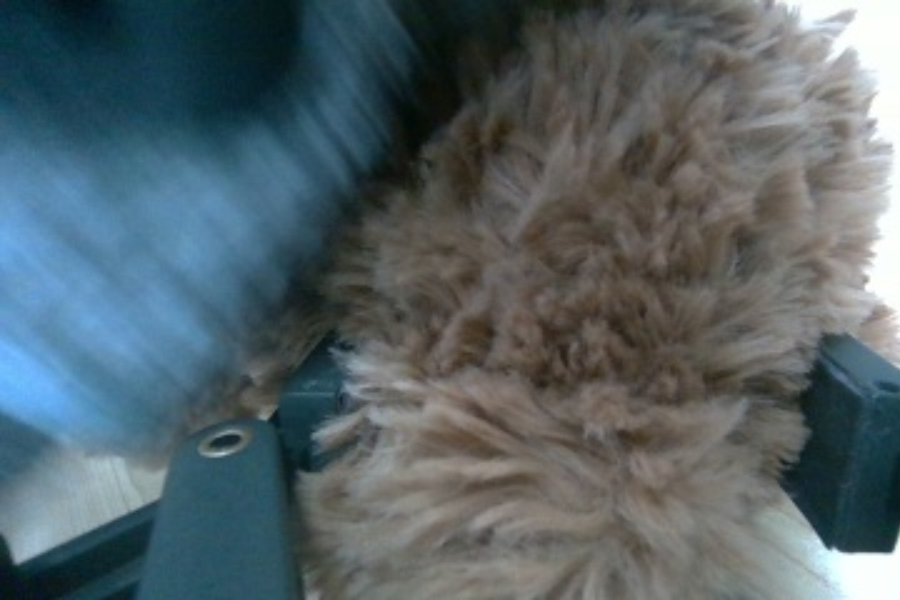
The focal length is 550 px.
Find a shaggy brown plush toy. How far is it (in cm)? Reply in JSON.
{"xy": [593, 288], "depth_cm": 6.8}
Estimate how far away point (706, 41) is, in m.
0.070
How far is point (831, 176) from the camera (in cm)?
7.4
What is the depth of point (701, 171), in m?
0.068
